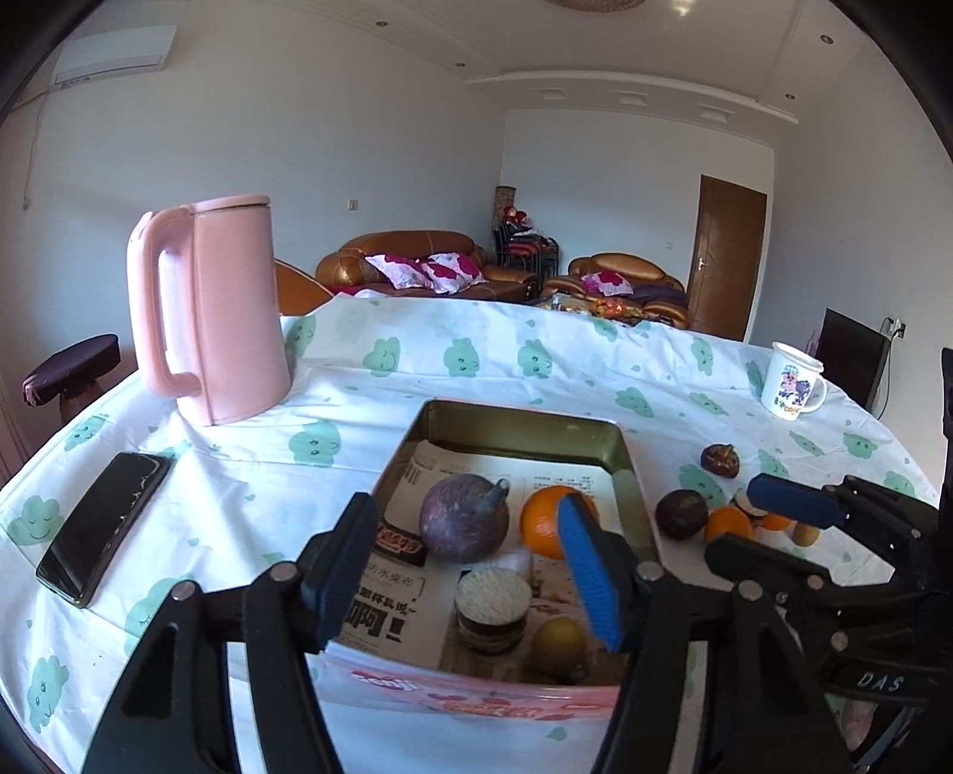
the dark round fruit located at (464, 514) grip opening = 0.05 meters
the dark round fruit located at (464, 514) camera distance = 0.17 meters
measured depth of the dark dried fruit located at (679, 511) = 0.21 meters
